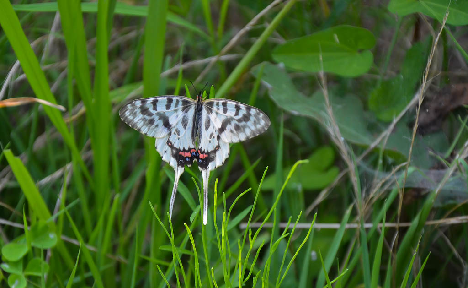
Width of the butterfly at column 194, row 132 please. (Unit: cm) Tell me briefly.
Close to 5.3 cm.
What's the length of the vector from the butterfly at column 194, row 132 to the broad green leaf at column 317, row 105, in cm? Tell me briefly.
The distance is about 9.3 cm.
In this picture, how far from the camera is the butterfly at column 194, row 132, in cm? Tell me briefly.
The depth is 20.8 cm.
